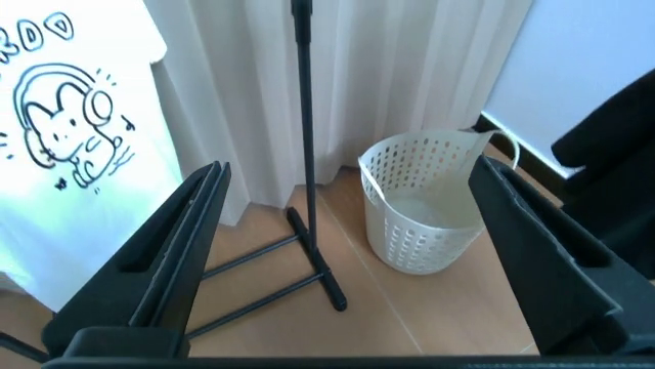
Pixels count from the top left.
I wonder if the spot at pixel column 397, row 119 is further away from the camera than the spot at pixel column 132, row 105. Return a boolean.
true

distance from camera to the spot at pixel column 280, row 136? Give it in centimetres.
103.4 centimetres

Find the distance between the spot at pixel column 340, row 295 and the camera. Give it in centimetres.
100.6 centimetres

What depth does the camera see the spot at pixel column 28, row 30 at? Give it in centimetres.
39.5 centimetres

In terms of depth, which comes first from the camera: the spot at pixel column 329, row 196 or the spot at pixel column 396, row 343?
the spot at pixel column 396, row 343

